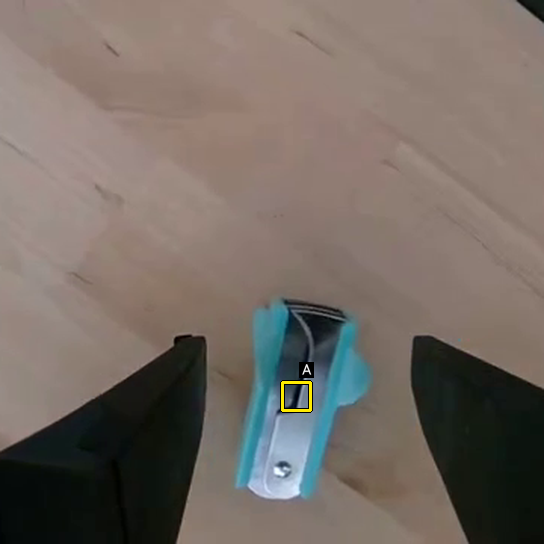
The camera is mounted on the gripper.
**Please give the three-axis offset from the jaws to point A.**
0.3 centimeters to the left, 1.8 centimeters down and 1.3 centimeters forward

